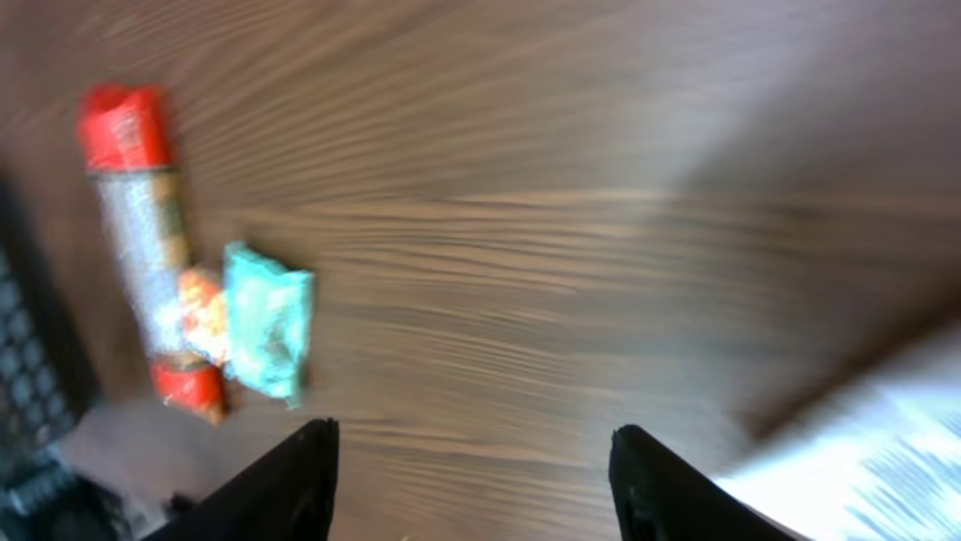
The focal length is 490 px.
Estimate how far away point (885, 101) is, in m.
0.176
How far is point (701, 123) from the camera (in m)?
0.207
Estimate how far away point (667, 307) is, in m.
0.238
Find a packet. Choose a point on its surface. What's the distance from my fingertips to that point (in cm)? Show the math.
Where the fingertips would meet: at (475, 447), depth ≈ 9.5 cm
Packet: at (268, 290), depth ≈ 35.9 cm
Forward = object depth - fingertip depth = 35.9 - 9.5 = 26.4 cm
Right of the fingertips ≈ -15.3 cm
Down from the fingertips ≈ -1.8 cm
Straight-line distance = sqrt(forward^2 + right^2 + down^2) = sqrt(26.4^2 + (-15.3)^2 + (-1.8)^2) = 30.6 cm
